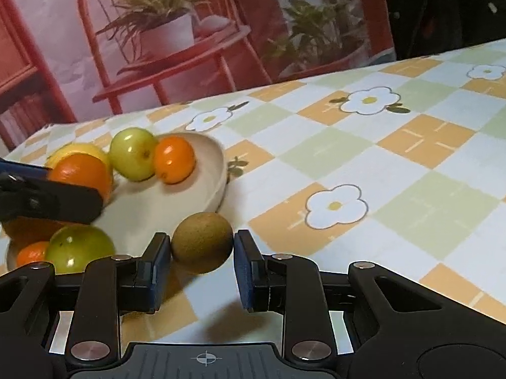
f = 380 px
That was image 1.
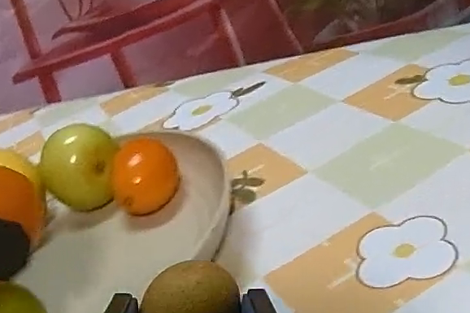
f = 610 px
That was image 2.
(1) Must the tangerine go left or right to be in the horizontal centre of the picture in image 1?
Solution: right
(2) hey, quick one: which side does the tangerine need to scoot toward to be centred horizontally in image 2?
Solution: right
